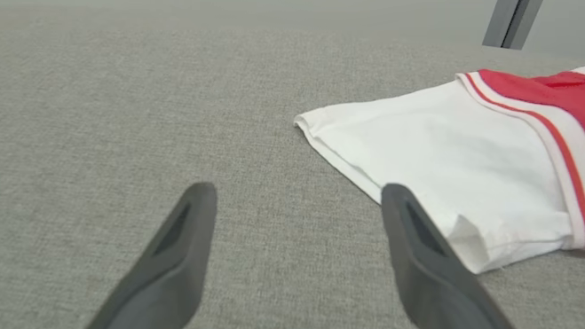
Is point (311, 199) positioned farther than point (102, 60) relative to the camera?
No

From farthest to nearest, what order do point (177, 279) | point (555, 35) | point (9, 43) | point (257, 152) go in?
point (555, 35)
point (9, 43)
point (257, 152)
point (177, 279)

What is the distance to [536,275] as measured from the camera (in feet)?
0.553

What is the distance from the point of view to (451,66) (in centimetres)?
31.5

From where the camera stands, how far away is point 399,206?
9.3cm

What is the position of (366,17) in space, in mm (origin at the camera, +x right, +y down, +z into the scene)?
(111, -222, 651)

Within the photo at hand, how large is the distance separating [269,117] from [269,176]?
50mm

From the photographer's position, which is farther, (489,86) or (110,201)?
(489,86)

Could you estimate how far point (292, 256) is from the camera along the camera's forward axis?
0.567 ft

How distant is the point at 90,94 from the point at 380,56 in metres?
0.202

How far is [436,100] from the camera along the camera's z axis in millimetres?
251

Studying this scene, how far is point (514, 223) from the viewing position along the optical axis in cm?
17.2

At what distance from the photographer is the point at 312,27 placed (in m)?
0.674

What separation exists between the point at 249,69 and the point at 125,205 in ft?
0.456

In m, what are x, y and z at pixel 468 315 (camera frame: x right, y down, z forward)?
(0.028, 0.024, 0.067)

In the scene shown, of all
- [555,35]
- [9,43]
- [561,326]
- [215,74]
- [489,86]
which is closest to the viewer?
[561,326]

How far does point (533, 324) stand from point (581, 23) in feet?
2.066

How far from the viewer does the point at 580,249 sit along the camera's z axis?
179mm

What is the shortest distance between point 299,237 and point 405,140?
0.267 ft

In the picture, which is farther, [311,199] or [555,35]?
[555,35]

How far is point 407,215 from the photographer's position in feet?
0.297

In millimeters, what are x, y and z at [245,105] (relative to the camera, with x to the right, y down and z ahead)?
(-28, -35, 258)

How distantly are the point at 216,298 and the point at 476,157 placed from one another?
13.5cm
